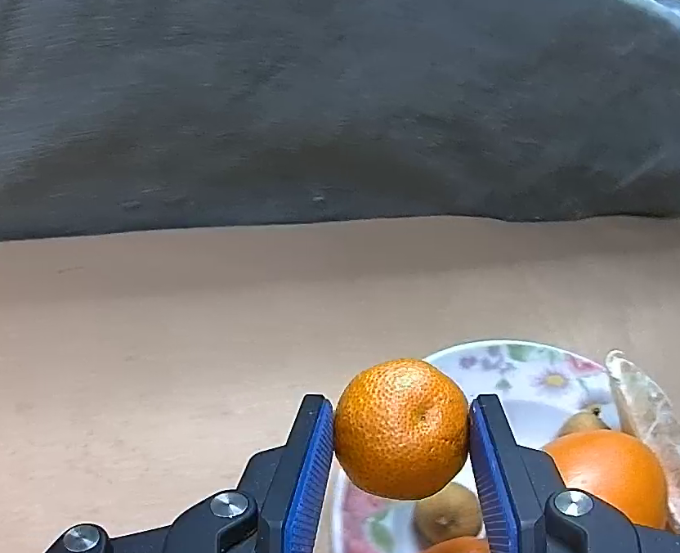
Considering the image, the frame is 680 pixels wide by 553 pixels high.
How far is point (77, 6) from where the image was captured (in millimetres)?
169

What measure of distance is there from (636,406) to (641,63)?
0.774 feet

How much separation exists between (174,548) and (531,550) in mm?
57

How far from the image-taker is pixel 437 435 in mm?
112

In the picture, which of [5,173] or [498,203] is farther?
[498,203]

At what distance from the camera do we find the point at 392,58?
235 millimetres

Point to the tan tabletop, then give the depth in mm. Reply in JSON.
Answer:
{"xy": [2, 391], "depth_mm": 181}

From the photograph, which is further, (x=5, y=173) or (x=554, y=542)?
(x=5, y=173)

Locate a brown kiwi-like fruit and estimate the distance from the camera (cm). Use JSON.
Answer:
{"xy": [447, 514], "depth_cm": 16.5}

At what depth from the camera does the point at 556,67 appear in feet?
0.862

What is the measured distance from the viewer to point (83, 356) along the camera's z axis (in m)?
0.204

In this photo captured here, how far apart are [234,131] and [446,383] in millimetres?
176

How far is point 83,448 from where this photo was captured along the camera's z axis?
0.575 ft

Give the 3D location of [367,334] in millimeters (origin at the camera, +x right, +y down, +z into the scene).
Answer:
(13, 29, 249)

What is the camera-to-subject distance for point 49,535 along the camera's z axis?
0.480ft

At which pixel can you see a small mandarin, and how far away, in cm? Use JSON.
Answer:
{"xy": [400, 428], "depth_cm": 11.2}

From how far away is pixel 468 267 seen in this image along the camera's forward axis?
0.993 ft

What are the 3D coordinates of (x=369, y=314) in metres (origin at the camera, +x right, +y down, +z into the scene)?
(0.015, 0.020, 0.259)

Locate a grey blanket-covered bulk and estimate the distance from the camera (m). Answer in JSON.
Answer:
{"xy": [248, 64], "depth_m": 0.217}

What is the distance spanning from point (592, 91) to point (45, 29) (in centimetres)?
31.1

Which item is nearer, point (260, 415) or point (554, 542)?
point (554, 542)
